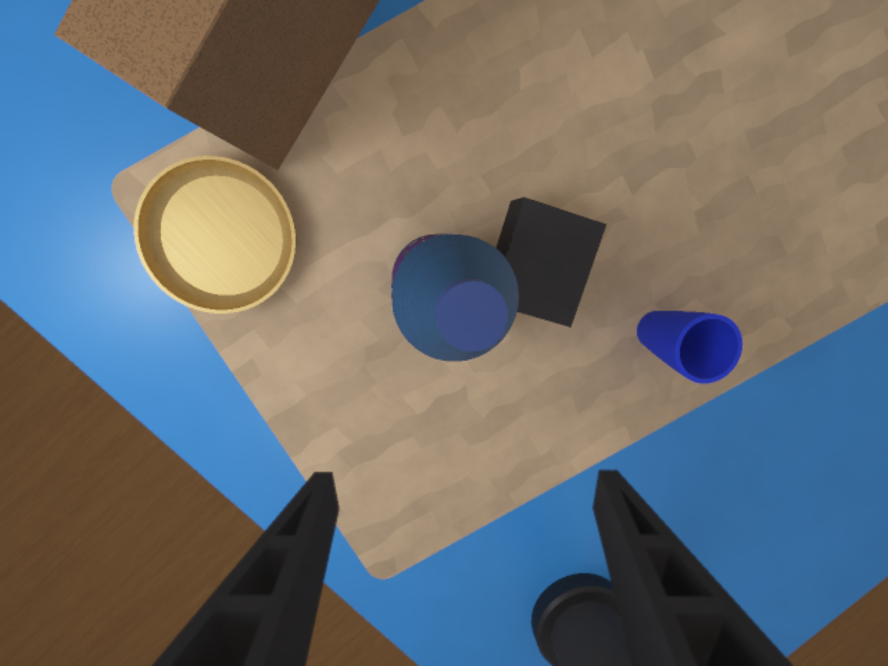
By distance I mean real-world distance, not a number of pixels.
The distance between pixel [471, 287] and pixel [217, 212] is 24.4cm.
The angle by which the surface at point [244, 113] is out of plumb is 0°.
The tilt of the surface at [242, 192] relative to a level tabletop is 0°.
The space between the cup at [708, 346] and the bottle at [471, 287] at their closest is 13.1cm.
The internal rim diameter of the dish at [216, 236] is 10.4cm.
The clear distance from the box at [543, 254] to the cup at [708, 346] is 6.5cm.
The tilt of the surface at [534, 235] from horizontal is 0°.
